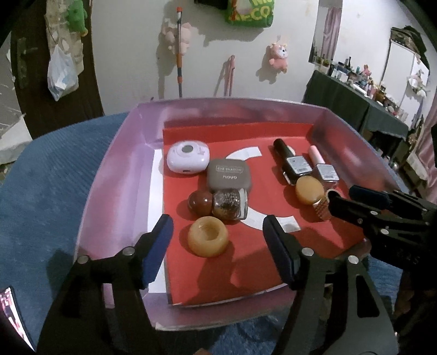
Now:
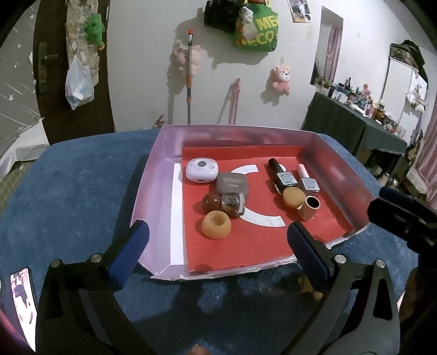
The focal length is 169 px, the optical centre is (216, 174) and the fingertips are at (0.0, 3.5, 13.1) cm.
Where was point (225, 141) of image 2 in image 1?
[218, 118]
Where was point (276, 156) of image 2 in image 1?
[282, 136]
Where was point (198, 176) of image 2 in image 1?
[183, 165]
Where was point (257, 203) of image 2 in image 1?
[263, 199]
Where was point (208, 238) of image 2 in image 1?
[198, 255]
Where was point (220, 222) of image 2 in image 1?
[212, 233]
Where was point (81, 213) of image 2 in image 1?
[50, 220]
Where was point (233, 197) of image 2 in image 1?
[231, 196]
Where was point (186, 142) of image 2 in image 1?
[169, 121]
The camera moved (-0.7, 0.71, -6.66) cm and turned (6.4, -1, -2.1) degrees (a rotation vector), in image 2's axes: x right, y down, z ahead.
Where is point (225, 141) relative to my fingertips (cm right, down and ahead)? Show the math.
Match in image 1: (218, 118)
Lens distortion: small
With the camera's turn undone = (218, 118) rotated by (-6.4, 1, 2.1) degrees = (223, 138)
Disparity in y = 138 − 141 = -3 px, too small to triangulate
Depth by eye ≈ 30.4 cm
Right of the camera ≈ 1.5 cm
Down from the camera ≈ -6.1 cm
From the fingertips = (right, down, depth) − fingertips = (1.5, -6.1, 30.4) − (0.0, 3.5, 13.1) = (1.5, -9.6, 17.3) cm
Between the fingers? no
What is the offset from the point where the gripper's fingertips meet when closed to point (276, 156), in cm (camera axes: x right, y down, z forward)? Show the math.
Match in image 1: (282, 136)
Lens distortion: small
With the camera's turn undone = (282, 136) rotated by (-6.4, 1, 2.1) degrees = (285, 158)
Disparity in x = 285 − 276 = 9 px, too small to triangulate
Depth by eye ≈ 33.3 cm
Right of the camera ≈ 12.3 cm
Down from the camera ≈ -3.8 cm
From the fingertips = (right, down, depth) − fingertips = (12.3, -3.8, 33.3) − (0.0, 3.5, 13.1) = (12.3, -7.3, 20.2) cm
Between the fingers? no
